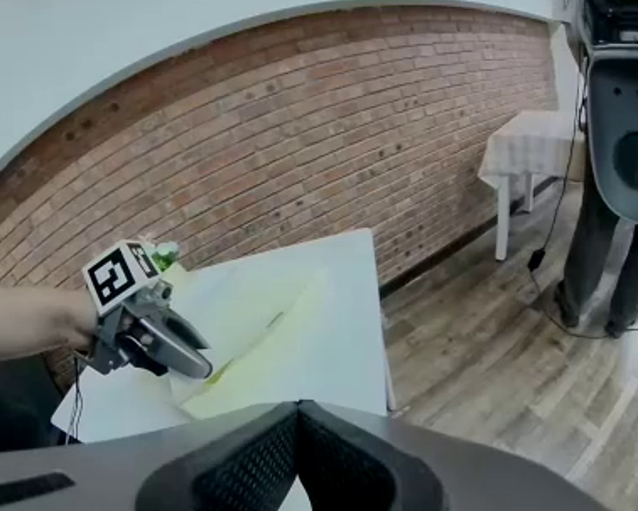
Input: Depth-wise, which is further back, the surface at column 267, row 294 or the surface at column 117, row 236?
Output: the surface at column 117, row 236
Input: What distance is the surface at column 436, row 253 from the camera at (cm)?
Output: 156.2 centimetres
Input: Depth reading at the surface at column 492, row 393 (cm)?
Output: 83.1 centimetres
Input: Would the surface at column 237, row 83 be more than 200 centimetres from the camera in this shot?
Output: no
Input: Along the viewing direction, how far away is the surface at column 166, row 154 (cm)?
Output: 80.8 centimetres
